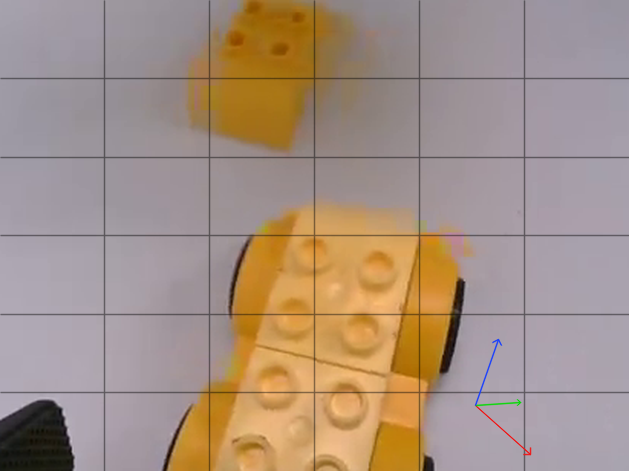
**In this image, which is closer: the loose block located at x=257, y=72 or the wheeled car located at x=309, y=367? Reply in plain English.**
The wheeled car is in front.

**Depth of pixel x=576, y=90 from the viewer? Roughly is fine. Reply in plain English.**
Somewhere near 21 centimetres.

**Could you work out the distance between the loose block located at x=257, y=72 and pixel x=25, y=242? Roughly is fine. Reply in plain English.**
About 9 centimetres apart.

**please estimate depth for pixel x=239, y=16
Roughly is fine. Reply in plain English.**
Its depth is about 21 centimetres.

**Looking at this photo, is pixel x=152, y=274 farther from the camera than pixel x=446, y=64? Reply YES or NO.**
NO.

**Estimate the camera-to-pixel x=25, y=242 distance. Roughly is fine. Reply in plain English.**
Close to 20 centimetres.

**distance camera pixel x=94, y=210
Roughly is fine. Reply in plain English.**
It's roughly 21 centimetres from the lens.

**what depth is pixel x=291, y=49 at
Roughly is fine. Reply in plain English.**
About 20 centimetres.

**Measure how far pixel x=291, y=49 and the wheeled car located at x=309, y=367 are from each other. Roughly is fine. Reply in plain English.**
It comes to 11 centimetres.

